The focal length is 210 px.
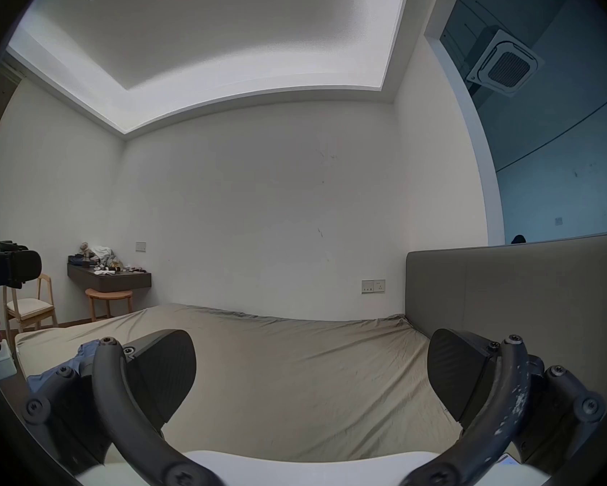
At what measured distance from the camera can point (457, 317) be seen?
676 mm

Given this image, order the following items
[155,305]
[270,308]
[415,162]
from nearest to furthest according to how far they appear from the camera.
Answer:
[415,162] → [270,308] → [155,305]

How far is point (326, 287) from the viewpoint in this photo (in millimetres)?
1471

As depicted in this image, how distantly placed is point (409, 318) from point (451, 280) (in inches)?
23.54

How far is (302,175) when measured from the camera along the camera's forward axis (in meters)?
1.535

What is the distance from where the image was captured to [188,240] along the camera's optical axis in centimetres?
161.3

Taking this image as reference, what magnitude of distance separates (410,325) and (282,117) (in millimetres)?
1945

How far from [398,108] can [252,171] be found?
4.495 ft

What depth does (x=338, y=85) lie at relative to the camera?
1.400 m

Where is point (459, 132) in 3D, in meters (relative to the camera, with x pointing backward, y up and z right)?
(-0.682, 0.516, 0.736)

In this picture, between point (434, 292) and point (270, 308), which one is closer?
point (434, 292)

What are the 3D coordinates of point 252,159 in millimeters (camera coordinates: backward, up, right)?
(-1588, 687, -429)

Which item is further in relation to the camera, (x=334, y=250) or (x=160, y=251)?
(x=160, y=251)

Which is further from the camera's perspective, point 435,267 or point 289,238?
point 289,238

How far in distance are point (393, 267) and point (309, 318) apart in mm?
727

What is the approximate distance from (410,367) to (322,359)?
0.398 metres

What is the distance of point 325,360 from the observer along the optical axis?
2.810ft

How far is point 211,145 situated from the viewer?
164.4 centimetres

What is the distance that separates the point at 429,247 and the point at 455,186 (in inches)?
17.46

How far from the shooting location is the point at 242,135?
63.59 inches

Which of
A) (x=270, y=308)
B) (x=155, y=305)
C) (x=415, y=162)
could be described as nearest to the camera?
(x=415, y=162)

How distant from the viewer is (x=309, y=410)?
511mm

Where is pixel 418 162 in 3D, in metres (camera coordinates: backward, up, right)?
(-1.192, 0.546, 0.790)
